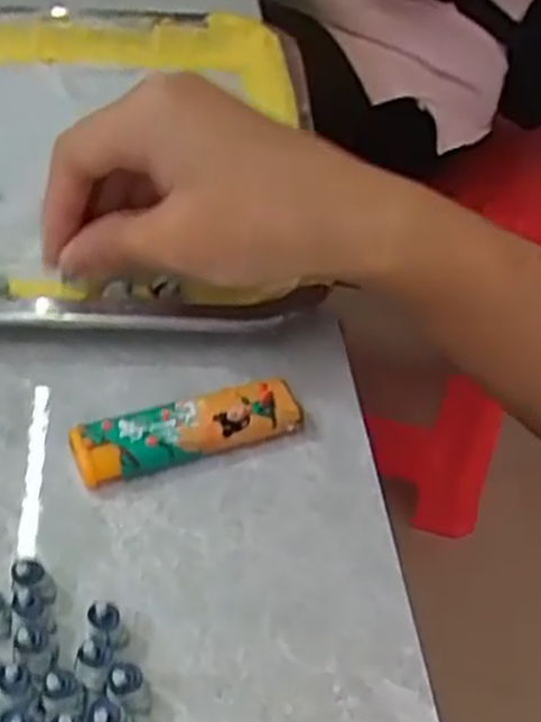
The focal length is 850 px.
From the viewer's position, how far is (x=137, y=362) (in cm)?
31.5

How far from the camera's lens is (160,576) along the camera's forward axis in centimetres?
24.7

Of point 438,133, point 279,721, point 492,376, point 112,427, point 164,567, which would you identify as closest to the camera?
point 279,721

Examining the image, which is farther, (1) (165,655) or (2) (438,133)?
(2) (438,133)

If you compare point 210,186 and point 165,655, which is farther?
point 210,186

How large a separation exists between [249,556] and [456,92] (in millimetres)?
752

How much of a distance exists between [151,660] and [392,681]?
6.8cm

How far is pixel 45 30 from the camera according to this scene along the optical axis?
0.485 meters

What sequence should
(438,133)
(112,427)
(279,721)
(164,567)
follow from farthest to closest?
(438,133), (112,427), (164,567), (279,721)

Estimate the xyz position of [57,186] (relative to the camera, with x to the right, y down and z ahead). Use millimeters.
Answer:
(-75, -60, 302)

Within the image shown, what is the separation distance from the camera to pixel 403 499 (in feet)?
4.084

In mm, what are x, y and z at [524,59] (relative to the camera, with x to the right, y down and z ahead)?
(258, -304, 968)

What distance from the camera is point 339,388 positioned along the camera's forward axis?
31.8 centimetres

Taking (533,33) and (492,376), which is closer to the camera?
(492,376)

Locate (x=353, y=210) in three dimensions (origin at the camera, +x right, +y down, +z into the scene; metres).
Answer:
(0.025, -0.046, 0.279)

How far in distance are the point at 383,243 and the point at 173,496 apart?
10.4 cm

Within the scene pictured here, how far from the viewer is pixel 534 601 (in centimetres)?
107.0

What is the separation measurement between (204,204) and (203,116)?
0.091ft

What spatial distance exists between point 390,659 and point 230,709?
0.161 feet

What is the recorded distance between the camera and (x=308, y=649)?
23.6 cm

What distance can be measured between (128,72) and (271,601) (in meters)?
0.325

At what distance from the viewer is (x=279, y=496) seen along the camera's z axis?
0.279m

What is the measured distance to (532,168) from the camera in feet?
3.617
